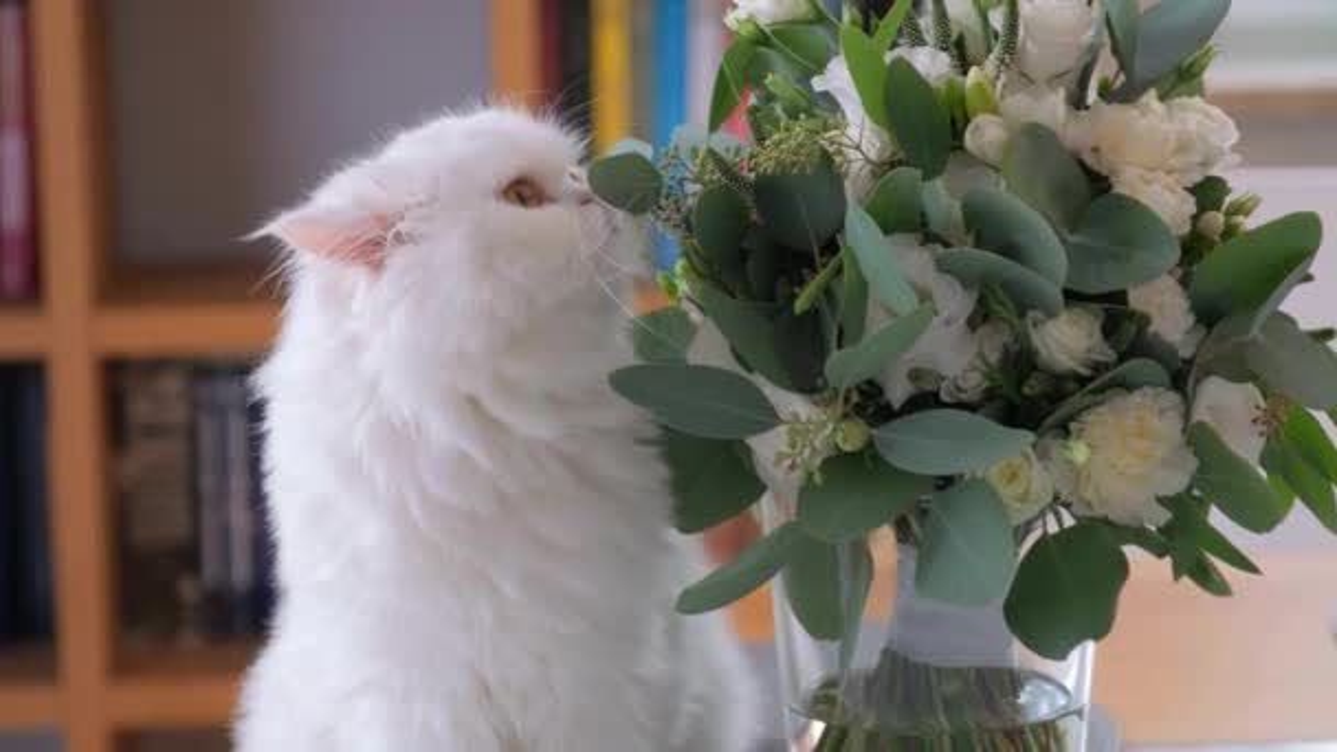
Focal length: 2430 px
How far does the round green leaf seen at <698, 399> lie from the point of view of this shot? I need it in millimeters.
913 mm
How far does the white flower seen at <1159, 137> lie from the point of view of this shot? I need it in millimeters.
868 mm
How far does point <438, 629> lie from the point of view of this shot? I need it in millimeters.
988 mm
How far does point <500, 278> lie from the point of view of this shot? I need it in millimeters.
993 mm
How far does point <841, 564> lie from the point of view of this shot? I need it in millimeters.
921 mm
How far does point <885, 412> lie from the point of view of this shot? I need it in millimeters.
903 mm
